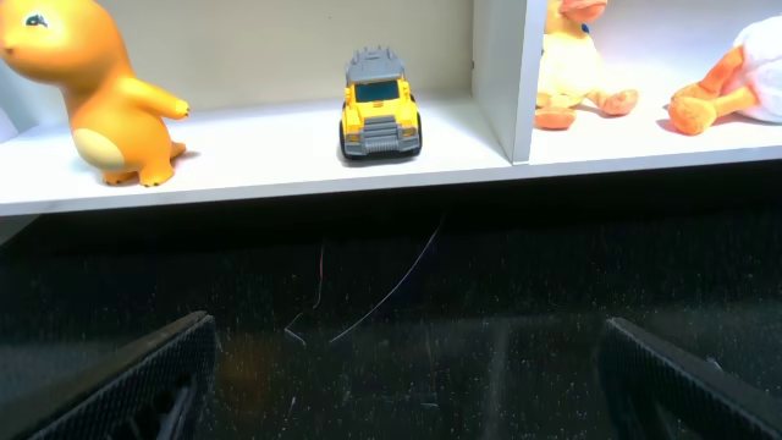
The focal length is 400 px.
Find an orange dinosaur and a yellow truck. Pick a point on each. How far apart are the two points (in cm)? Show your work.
Orange dinosaur: at (104, 99), depth ≈ 27.6 cm
Yellow truck: at (380, 109), depth ≈ 26.8 cm
Offset in the image plane ≈ 19.5 cm
Depth offset = 27.6 − 26.8 = 0.8 cm
Straight-line distance = √(offset in the image plane² + depth offset²) = √(19.5² + 0.8²) = 19.5 cm
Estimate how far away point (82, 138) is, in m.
0.283
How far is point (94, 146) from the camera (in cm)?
28.4
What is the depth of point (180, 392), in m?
0.088
